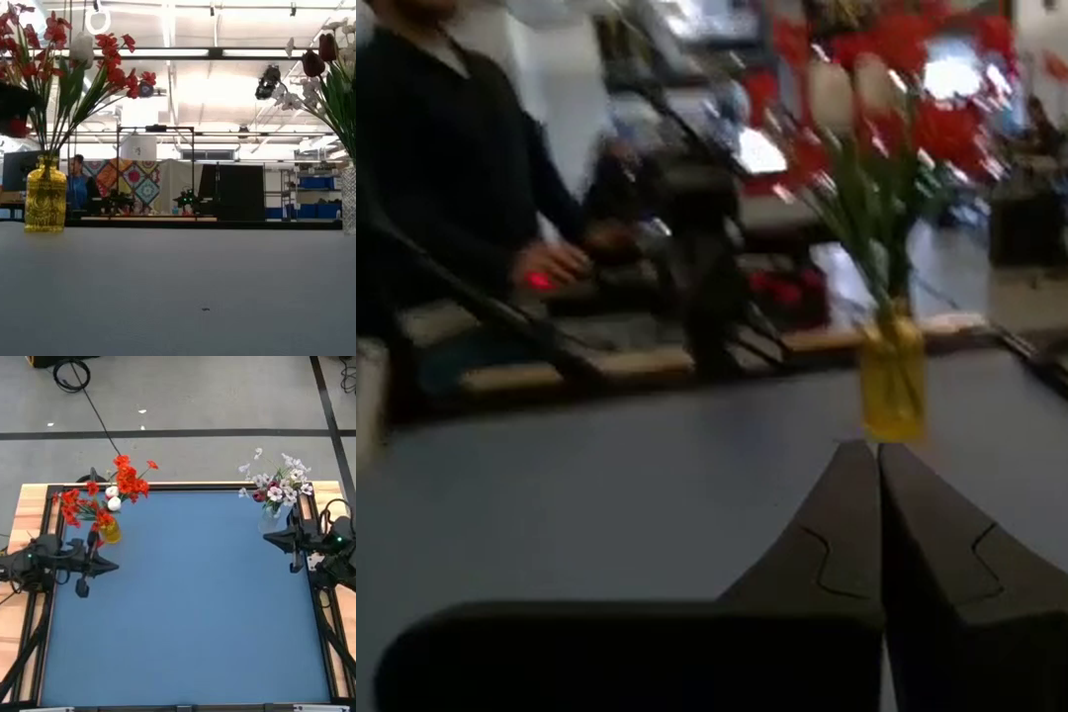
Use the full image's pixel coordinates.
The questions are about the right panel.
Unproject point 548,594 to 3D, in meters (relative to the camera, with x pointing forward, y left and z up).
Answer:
(0.451, 0.107, -0.160)

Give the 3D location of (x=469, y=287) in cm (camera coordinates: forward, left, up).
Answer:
(76.7, 26.5, 7.6)

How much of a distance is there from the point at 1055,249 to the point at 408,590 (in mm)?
5097

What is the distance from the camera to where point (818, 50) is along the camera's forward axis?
474 mm

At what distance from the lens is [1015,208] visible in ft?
15.118

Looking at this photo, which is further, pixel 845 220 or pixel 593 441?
pixel 593 441

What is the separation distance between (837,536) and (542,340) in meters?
0.737

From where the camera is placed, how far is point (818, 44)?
475 mm

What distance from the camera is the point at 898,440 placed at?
1.899 feet

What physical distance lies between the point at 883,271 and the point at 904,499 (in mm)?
478

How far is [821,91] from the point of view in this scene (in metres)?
0.454

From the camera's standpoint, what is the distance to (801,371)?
0.786 m

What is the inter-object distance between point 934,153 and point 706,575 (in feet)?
1.053

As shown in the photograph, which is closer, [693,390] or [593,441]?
[593,441]

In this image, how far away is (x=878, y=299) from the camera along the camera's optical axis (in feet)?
1.829

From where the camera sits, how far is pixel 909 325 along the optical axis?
22.58 inches
